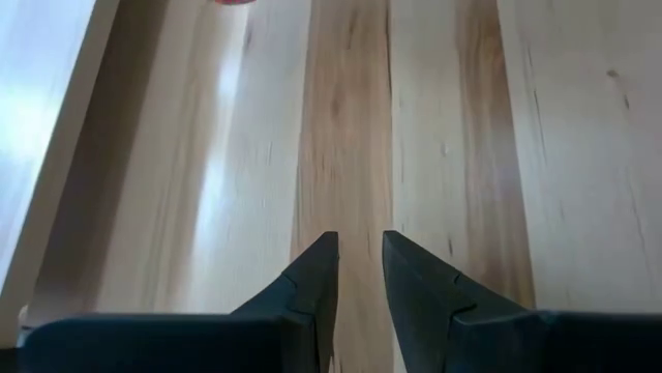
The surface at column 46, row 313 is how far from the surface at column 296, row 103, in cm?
roughly 19.4 cm
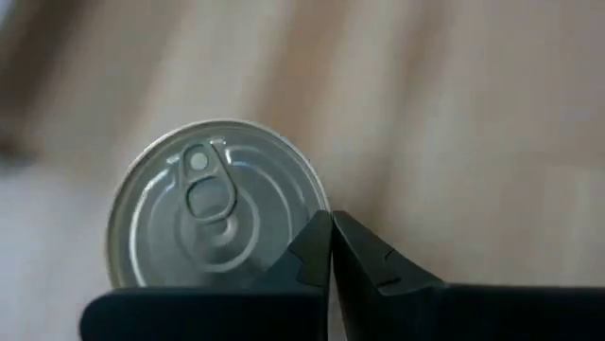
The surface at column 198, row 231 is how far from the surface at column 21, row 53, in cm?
roughly 17.2 cm
